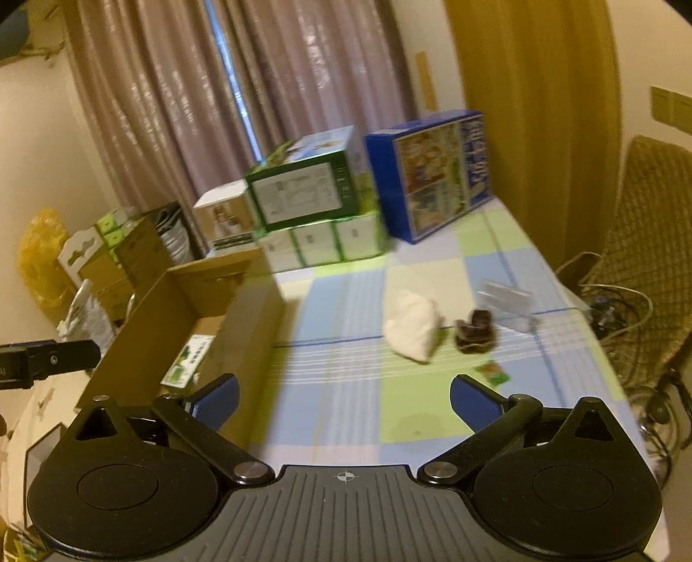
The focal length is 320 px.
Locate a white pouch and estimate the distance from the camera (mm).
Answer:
(412, 330), 426 mm

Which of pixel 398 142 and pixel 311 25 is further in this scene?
pixel 311 25

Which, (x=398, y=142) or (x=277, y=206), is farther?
(x=277, y=206)

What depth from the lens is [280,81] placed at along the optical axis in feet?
4.190

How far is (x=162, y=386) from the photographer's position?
19.38 inches

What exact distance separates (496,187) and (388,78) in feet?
2.998

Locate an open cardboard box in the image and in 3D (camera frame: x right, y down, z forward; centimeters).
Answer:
(255, 320), at (-13.2, 3.1, 46.4)

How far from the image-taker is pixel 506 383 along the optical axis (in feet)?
1.180

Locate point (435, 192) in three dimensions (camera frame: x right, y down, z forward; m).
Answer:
(0.185, -0.219, 0.624)

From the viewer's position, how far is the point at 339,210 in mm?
600

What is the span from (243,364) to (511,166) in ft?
2.557

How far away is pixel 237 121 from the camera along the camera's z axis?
1.389 metres

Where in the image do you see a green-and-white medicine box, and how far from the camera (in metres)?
(187, 361), 0.486 metres

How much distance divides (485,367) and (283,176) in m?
0.467

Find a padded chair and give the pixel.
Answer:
(644, 259)

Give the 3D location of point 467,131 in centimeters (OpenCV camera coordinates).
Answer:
(26.4, -36.5, 60.0)

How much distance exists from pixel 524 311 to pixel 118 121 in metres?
2.171

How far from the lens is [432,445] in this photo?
32.6 cm

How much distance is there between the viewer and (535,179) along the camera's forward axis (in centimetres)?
72.9

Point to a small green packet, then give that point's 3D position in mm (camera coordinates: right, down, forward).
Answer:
[493,372], at (183, 91, 364)

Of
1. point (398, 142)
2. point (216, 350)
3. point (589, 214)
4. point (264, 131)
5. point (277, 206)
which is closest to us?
point (216, 350)

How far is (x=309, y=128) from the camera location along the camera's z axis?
144.4 cm

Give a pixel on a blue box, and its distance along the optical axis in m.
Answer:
[432, 172], 0.598 m
